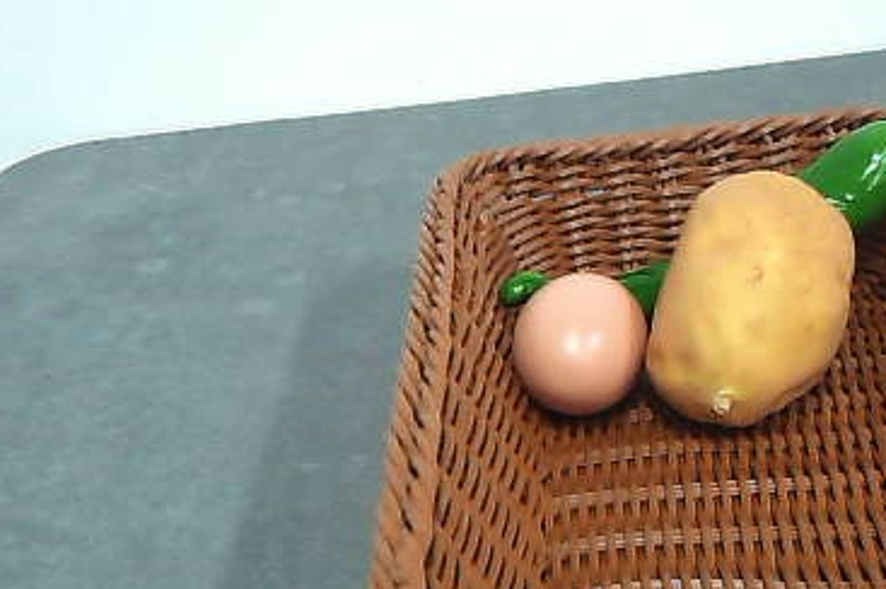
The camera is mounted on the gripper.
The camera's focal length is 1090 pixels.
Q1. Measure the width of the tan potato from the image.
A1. 5.3 centimeters

